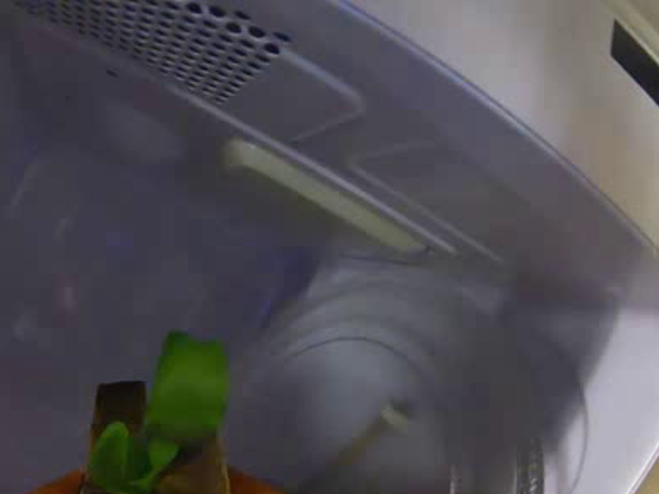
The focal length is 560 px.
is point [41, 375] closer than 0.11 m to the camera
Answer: nope
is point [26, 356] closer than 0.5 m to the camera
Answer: yep
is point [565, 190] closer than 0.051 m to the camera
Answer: nope
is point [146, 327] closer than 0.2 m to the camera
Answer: nope
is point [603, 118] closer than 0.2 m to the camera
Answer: yep
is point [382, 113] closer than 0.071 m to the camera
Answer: nope
